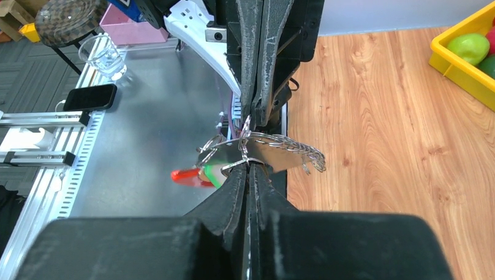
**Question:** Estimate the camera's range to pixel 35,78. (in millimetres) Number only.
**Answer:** 2100

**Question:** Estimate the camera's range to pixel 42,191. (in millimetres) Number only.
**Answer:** 607

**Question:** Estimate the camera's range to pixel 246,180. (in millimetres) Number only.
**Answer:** 123

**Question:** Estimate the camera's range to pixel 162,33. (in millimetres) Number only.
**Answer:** 733

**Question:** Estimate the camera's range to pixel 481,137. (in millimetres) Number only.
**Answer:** 492

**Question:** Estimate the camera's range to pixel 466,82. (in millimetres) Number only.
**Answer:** 518

